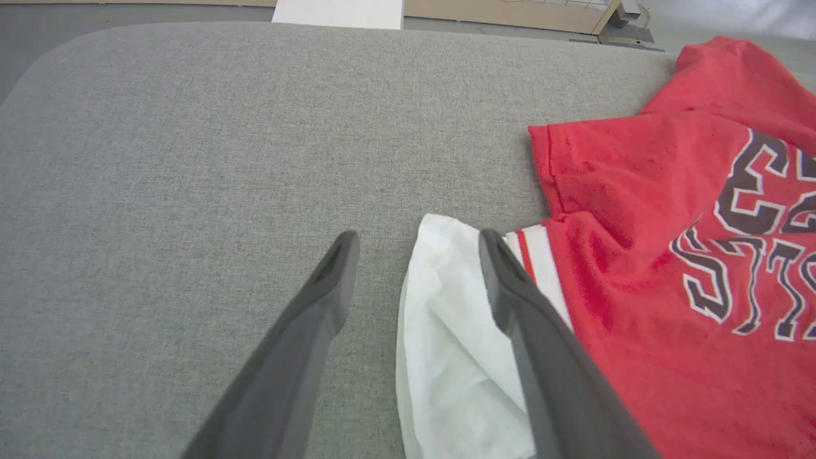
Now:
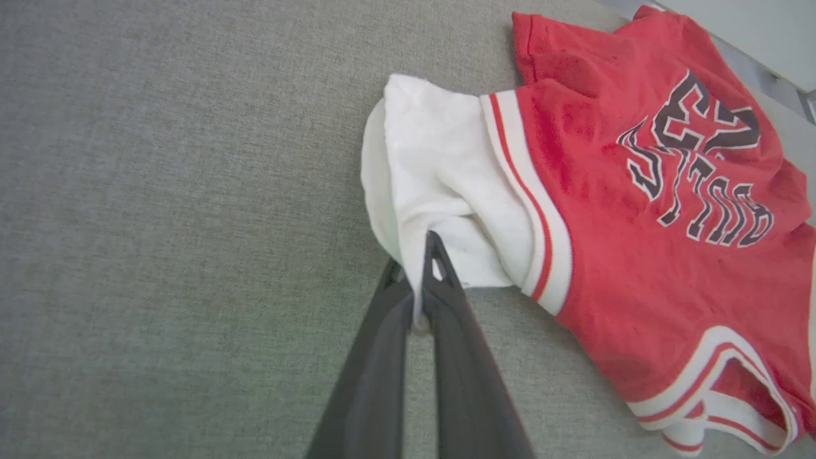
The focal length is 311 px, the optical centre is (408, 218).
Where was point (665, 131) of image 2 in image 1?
[734, 208]
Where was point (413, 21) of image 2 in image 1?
[427, 167]
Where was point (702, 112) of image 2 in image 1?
[780, 170]
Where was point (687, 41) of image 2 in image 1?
[750, 70]
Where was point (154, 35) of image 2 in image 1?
[213, 248]
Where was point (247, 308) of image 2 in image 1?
out of view
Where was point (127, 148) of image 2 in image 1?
[205, 357]
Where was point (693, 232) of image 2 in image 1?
[785, 332]
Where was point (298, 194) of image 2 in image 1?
[341, 378]
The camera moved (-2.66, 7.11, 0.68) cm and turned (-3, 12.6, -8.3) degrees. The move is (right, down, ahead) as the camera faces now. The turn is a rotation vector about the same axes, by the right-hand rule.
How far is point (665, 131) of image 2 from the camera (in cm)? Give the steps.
Match in image 1: (734, 208)
Lens distortion: too large to triangulate
Depth by eye ≈ 21.2 cm
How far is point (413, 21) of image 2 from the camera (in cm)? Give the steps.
Match in image 1: (427, 167)
Lens distortion: small
Without the rotation = (427, 167) rotated by (3, -12.6, 8.3) degrees = (367, 148)
Parallax in y = 148 - 21 = 127 px
Pixels from centre = 148 - 218 = -70 px
Depth = (focal length * move down - pixels from centre * move ahead) / parallax = (311 * 7.11 - (-70) * 0.68) / 127 = (2211.21 - (-47.6)) / 127 = 2258.81 / 127 = 17.8 cm
